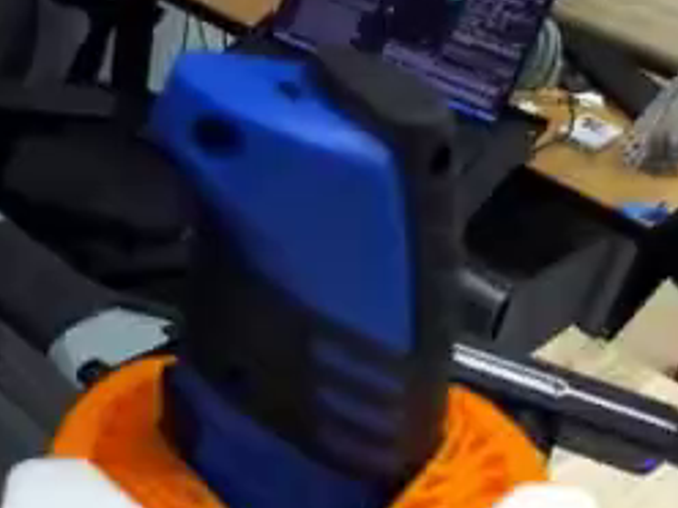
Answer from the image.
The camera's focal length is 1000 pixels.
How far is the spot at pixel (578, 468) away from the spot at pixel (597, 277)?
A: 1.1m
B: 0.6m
A: 1.1m
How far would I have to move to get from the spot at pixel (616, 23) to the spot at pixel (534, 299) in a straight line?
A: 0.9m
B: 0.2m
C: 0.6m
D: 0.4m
A: 0.9m
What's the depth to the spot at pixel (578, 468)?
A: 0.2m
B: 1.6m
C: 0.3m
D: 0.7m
D: 0.7m
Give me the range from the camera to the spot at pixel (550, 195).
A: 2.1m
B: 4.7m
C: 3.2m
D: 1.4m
D: 1.4m
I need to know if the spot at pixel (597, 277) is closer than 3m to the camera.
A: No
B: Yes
B: Yes
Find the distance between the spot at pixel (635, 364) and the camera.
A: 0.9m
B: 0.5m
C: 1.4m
A: 0.9m
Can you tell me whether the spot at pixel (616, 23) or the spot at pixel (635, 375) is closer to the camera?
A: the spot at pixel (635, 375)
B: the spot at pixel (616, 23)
A: the spot at pixel (635, 375)
